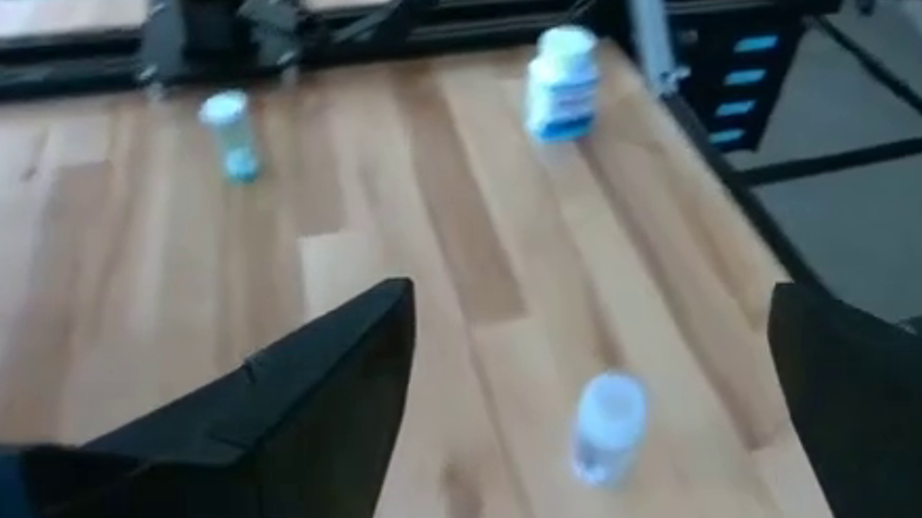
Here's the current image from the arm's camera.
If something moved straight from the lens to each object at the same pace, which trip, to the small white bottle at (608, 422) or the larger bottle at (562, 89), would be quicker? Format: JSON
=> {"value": "the small white bottle"}
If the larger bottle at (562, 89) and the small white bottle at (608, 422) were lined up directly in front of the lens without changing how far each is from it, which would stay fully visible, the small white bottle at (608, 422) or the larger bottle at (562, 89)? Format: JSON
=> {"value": "the small white bottle"}
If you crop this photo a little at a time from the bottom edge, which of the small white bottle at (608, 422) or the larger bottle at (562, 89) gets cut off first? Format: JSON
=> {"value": "the small white bottle"}
